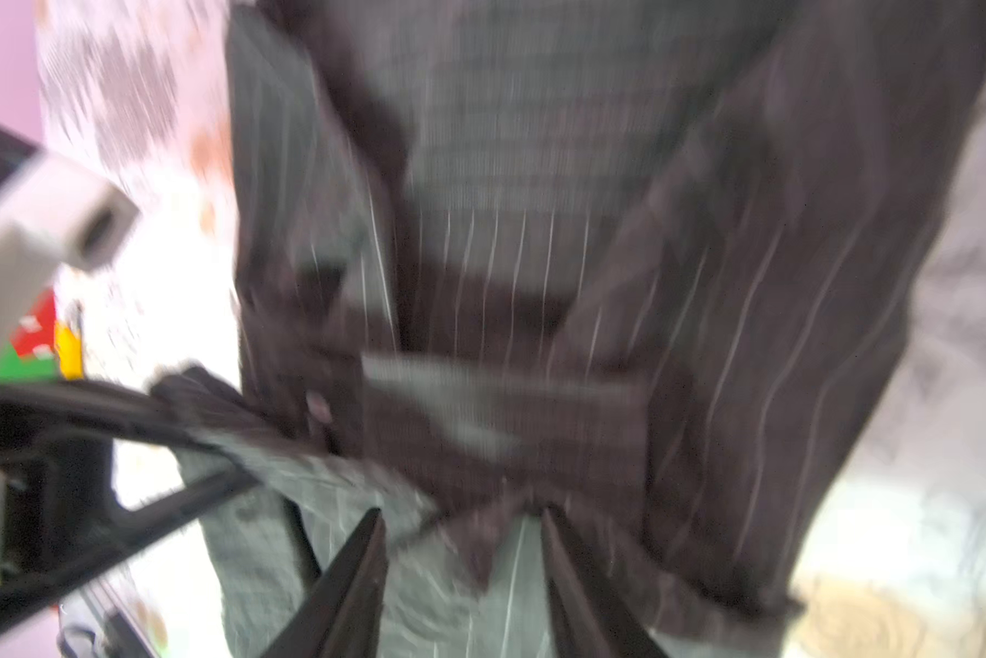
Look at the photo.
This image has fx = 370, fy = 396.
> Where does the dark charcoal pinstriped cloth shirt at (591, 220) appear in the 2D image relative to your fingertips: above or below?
above
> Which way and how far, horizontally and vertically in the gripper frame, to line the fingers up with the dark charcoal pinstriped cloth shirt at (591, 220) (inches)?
1.8 in right; 2.4 in up
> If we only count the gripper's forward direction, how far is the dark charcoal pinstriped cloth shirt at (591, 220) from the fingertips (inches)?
around 2.5 in
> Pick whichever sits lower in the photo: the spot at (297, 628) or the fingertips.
the spot at (297, 628)
